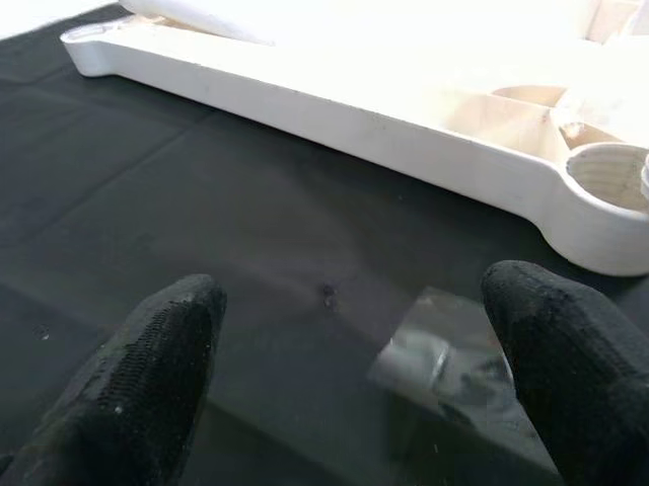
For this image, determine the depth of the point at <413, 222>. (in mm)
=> 206mm from the camera.
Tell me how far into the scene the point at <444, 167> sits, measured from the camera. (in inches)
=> Close to 8.1in.
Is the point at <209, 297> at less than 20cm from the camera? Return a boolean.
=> True
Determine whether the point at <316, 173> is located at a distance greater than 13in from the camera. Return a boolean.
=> False
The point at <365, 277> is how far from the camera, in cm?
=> The camera is 18.4cm from the point at <365, 277>.
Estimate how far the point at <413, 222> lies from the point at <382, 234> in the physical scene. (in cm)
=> approx 1.7cm
